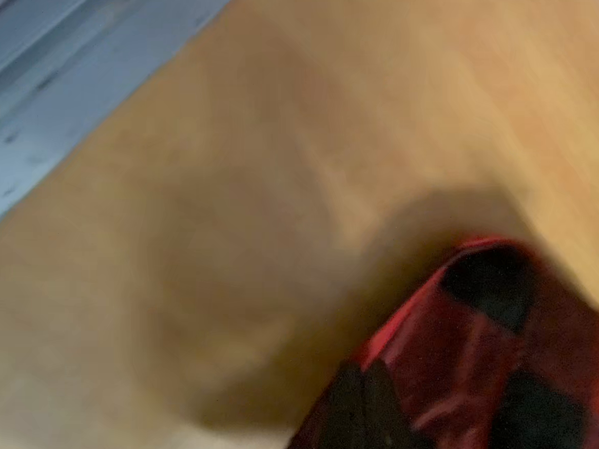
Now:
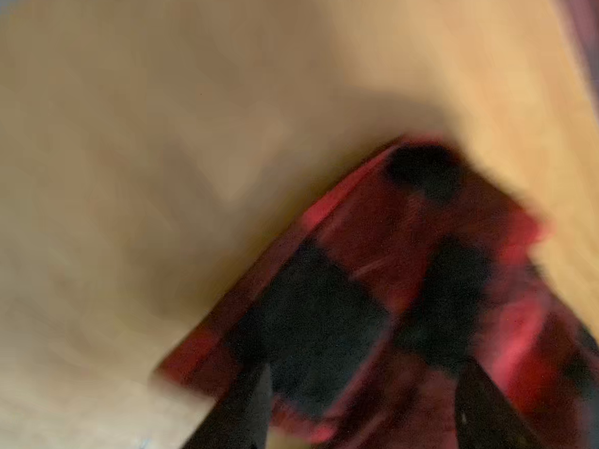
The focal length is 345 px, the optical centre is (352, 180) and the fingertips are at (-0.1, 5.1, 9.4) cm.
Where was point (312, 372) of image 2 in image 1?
out of view
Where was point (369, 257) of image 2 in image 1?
[429, 402]
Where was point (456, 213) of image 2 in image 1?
[527, 341]
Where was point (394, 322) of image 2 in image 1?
out of view
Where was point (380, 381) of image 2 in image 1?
out of view
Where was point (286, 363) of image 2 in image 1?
out of view
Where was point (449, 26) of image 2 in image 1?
[499, 98]
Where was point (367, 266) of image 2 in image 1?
[428, 413]
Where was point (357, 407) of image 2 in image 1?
out of view
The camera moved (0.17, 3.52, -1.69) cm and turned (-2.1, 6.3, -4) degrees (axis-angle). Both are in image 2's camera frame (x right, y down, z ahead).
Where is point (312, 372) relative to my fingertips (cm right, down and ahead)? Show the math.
Match in image 1: out of view, so can't triangulate
Depth by eye ≈ 10.6 cm
Right of the camera ≈ -1.2 cm
Down from the camera ≈ 5.5 cm
Offset = (right, down, depth) − fingertips = (-1.2, 5.5, 10.6) − (-0.1, 5.1, 9.4) = (-1.1, 0.4, 1.2) cm
Would closing now pinch that exact spot? maybe
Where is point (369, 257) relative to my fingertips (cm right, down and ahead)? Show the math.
Match in image 1: (429, 402)
Lens distortion: small
Without the rotation = (429, 402) rotated by (2.1, -6.3, 4) degrees = (374, 385)
Disparity in y = 385 − 257 = 128 px
Pixels from centre = 385 − 180 = 205 px
Depth = (focal length × move down − pixels from centre × move ahead) ÷ disparity = (345 × 3.52 − 205 × (-1.69)) ÷ 128 = (1214.4 − (-346.45)) ÷ 128 = 1560.85 ÷ 128 = 12.2 cm
Right of the camera = (x − centre x) × depth ÷ focal length = (369 − 352) × 12.2 ÷ 345 = 0.6 cm
Down from the camera = (y − centre y) × depth ÷ focal length = (257 − 180) × 12.2 ÷ 345 = 2.7 cm
Offset = (right, down, depth) − fingertips = (0.6, 2.7, 12.2) − (-0.1, 5.1, 9.4) = (0.7, -2.4, 2.8) cm
Would closing now pinch that exact spot? no
